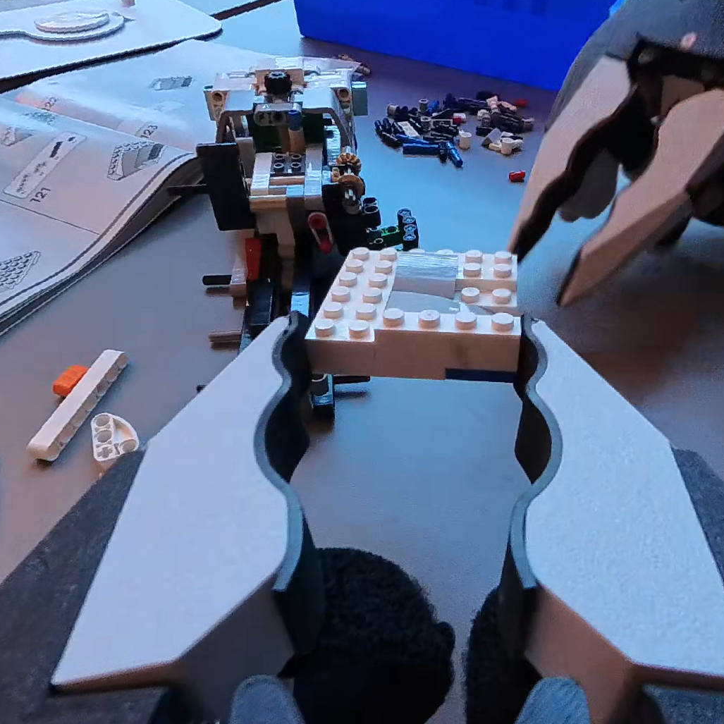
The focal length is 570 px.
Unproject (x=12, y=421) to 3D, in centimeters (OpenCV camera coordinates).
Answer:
(-13.4, 2.4, 23.8)

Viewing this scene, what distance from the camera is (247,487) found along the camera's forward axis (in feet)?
0.285

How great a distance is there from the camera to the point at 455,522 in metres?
0.194

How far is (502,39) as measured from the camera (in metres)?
0.449

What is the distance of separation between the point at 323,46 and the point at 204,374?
1.339ft

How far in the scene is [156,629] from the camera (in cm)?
6.8

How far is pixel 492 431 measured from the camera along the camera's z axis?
0.221 meters

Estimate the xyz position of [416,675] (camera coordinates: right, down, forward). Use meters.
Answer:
(0.009, 0.050, 0.088)

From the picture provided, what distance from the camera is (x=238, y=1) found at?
2.085ft

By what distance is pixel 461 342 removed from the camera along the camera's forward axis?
0.122 metres

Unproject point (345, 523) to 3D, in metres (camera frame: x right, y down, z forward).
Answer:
(-0.004, 0.056, 0.197)

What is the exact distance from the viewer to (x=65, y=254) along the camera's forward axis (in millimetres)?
310

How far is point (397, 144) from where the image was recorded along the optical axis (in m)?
0.392
